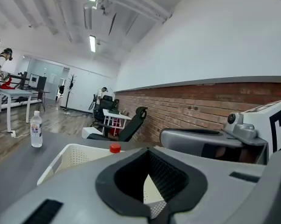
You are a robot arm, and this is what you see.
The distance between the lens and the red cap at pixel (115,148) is 10.1 inches.
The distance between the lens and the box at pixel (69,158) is 12.4 inches.
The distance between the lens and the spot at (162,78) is 42.9 inches.
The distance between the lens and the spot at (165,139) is 4.8 inches.
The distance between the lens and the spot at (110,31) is 78.6 inches.
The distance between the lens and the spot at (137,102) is 77.7 inches.
